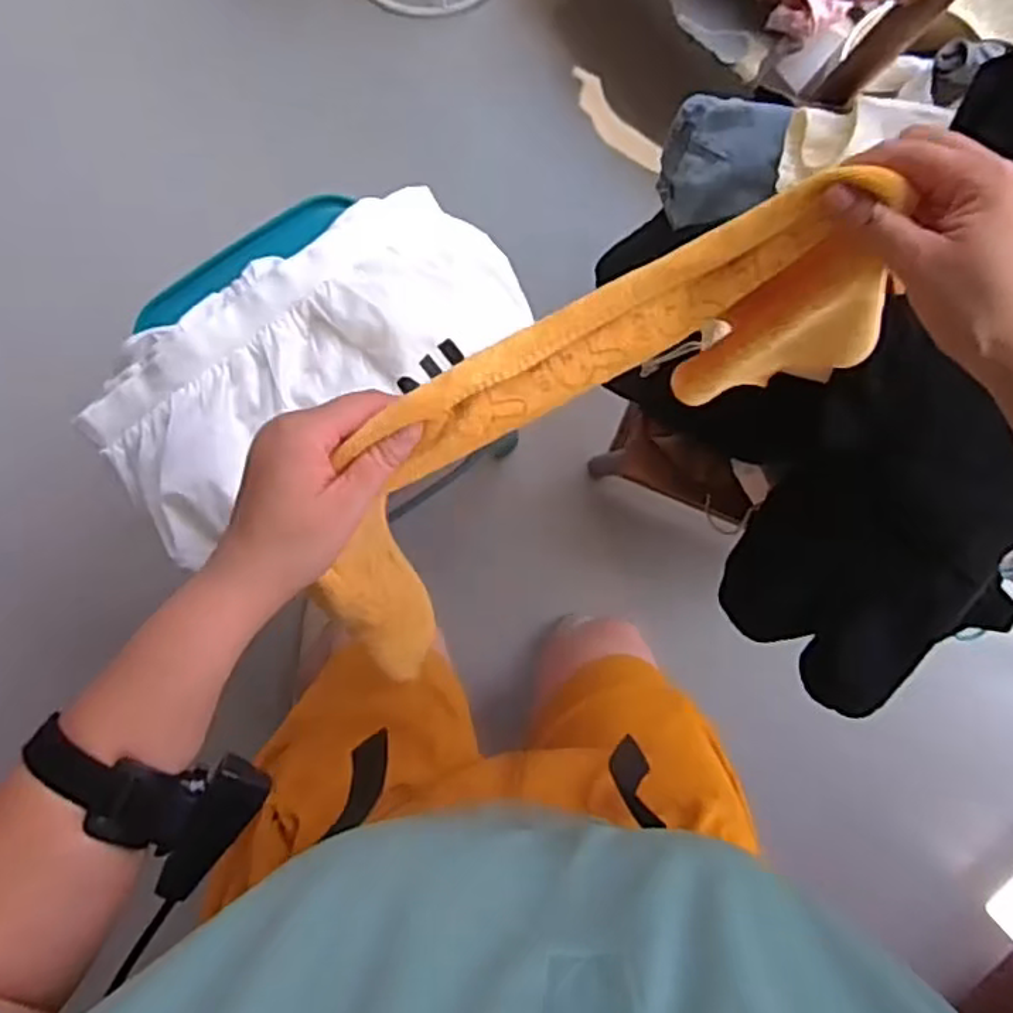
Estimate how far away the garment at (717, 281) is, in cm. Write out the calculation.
Opposite edges: (316, 599), (907, 186)
Actual size: about 46.5 cm
Apparent size = sqrt((907 - 316)^2 + (599 - 186)^2) = 721 px
Focal length: about 840 px
Depth = focal length * actual size / apparent size = 840 * 46.5 / 721 = 54.2 cm
